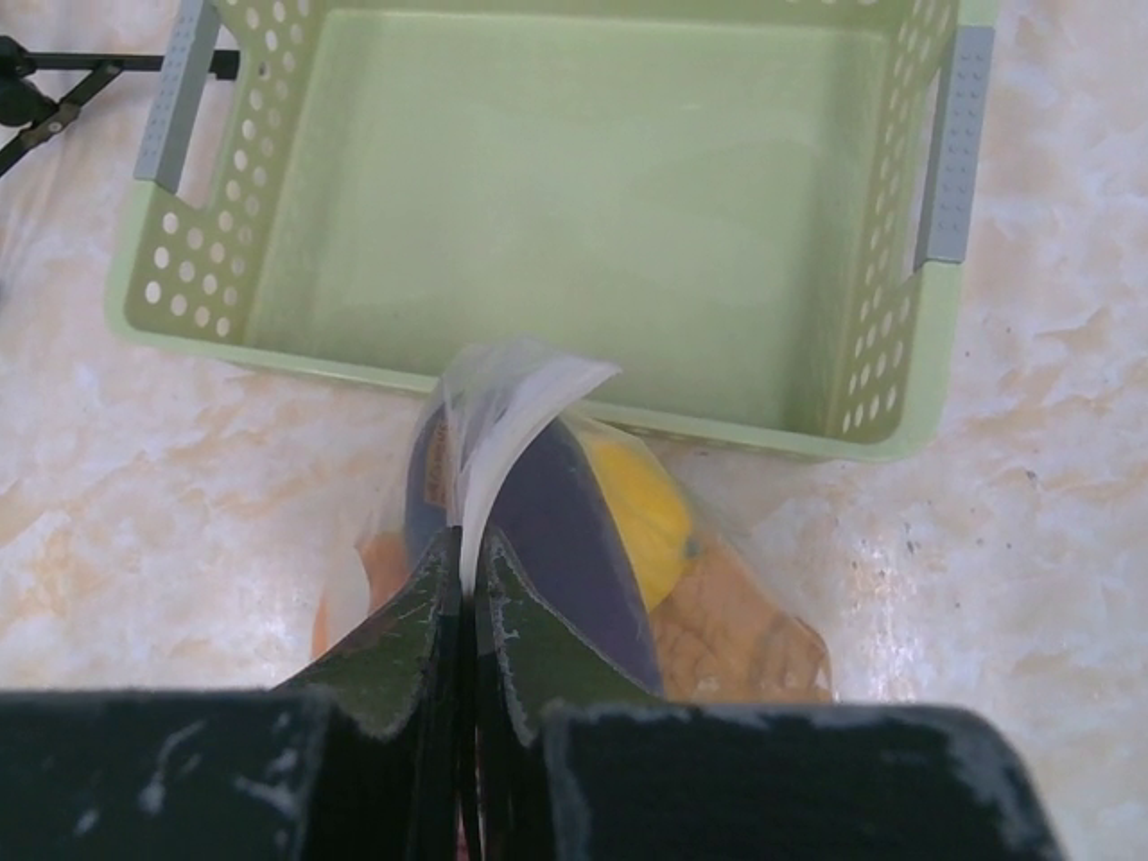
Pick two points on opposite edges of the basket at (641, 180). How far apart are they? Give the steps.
Physical size: about 29.7 cm
Edges: (145, 134), (966, 237)
Size in the image = sqrt((966 - 145)^2 + (237 - 134)^2) = 827 px
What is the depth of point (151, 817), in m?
0.03
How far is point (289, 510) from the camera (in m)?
0.36
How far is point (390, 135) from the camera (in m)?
0.38
